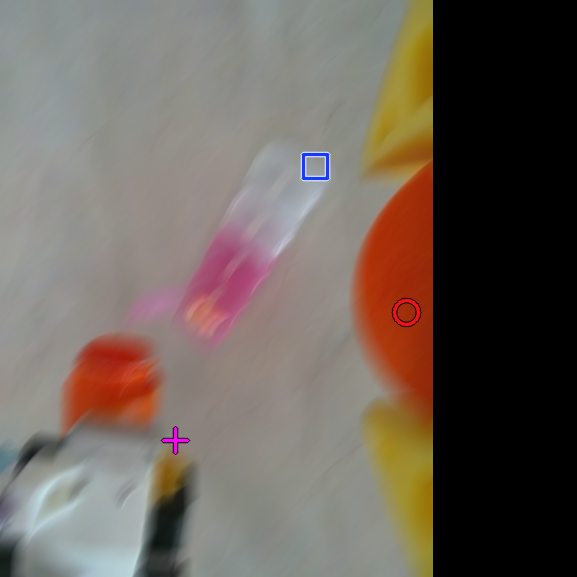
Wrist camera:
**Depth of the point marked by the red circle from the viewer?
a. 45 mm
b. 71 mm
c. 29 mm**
b

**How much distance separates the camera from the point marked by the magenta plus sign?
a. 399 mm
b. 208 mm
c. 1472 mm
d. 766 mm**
a

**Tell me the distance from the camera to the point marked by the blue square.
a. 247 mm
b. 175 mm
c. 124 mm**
a

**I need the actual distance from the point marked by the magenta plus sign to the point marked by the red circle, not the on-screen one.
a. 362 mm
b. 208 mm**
a

